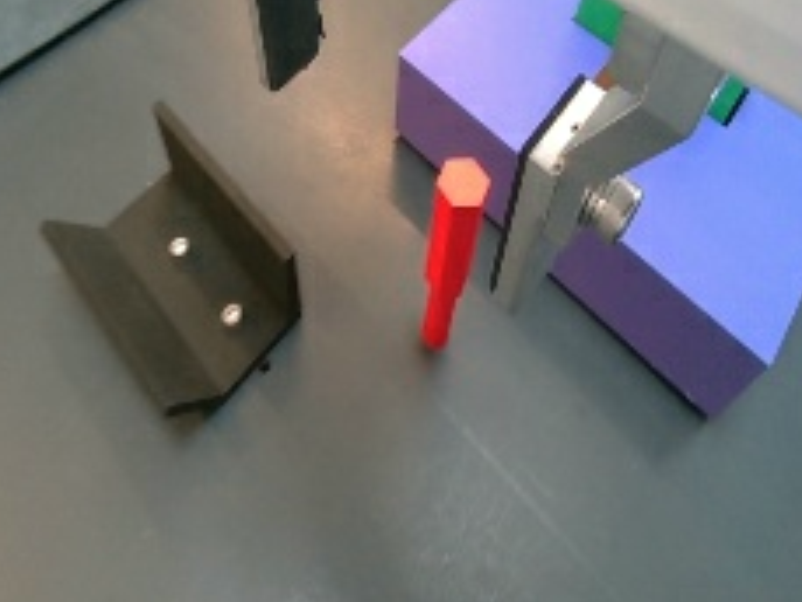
Based on the photo, the length of the red peg at <464, 187> is estimated at 3.7 in.
